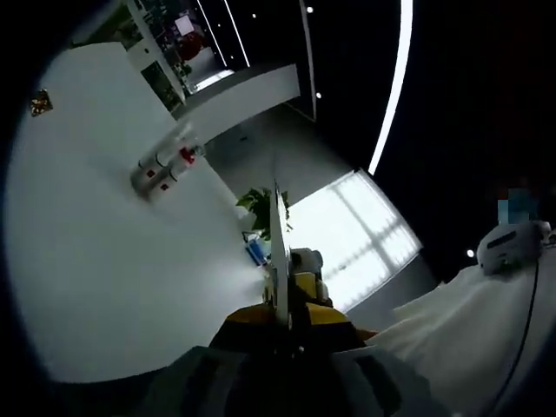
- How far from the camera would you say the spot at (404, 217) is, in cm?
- About 245.7 centimetres
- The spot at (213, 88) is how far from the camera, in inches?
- About 84.3 inches
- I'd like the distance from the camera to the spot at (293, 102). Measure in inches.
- About 129.6 inches
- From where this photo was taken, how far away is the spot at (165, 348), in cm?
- About 15.2 centimetres
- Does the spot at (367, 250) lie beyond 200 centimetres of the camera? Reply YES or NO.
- YES
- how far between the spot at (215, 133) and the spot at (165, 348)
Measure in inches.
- About 119.9 inches
